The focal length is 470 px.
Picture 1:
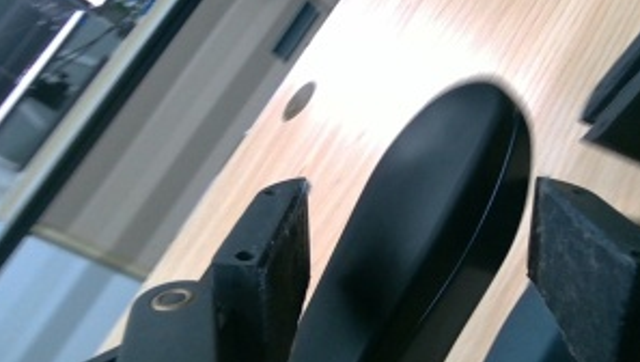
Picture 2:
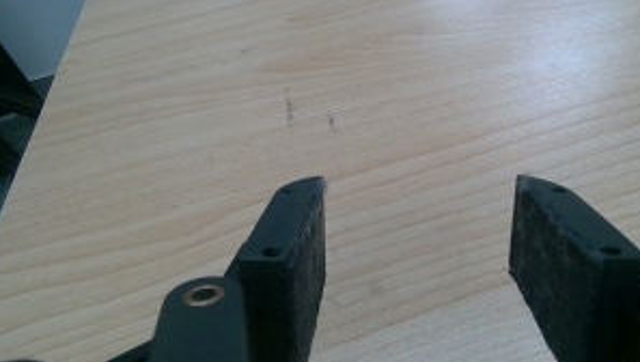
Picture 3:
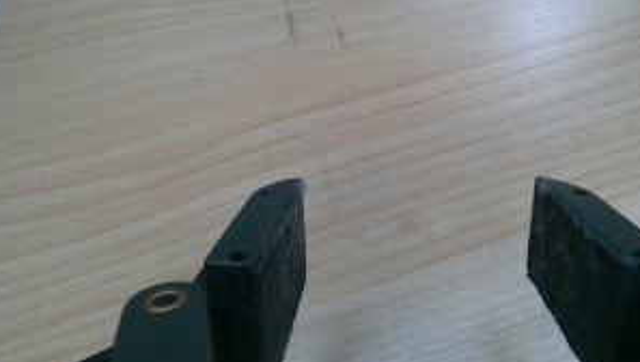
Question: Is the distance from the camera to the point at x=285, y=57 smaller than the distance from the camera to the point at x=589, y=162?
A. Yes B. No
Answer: B

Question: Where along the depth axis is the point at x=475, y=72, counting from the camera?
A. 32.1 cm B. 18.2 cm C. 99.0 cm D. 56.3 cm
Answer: B

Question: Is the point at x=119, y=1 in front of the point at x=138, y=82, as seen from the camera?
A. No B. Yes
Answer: A

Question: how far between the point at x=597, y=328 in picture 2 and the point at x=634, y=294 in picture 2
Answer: 0.8 cm

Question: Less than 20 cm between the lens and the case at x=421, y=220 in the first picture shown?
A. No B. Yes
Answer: B

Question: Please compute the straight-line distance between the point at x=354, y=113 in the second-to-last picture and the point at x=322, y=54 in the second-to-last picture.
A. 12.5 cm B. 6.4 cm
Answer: B

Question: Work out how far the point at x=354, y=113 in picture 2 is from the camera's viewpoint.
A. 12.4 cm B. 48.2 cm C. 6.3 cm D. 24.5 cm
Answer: D

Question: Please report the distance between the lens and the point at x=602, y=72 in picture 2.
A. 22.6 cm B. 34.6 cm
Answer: A

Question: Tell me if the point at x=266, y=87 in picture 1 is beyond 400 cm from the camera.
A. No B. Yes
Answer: A

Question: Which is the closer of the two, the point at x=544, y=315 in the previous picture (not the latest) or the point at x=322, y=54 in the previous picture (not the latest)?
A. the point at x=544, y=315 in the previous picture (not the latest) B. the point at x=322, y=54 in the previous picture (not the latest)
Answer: A

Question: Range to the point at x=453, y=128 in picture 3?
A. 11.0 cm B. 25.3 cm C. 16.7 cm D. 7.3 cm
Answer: C

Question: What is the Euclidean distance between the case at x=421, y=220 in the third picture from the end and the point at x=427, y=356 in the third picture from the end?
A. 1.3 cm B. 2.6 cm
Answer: B

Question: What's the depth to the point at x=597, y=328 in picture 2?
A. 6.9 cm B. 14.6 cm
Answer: A

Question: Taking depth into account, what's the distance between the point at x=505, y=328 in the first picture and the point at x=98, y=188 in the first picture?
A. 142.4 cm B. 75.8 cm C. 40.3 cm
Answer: A

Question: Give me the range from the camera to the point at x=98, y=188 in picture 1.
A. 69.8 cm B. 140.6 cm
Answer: B

